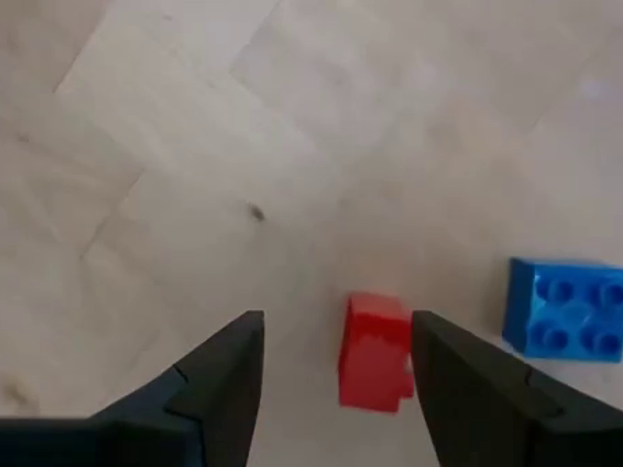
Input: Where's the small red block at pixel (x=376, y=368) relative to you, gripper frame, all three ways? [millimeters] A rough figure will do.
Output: Right: 16 mm / down: 32 mm / forward: 29 mm
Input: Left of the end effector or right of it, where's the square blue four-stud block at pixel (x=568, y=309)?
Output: Right
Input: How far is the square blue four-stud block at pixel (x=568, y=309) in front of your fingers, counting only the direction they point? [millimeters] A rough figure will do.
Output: 30 mm
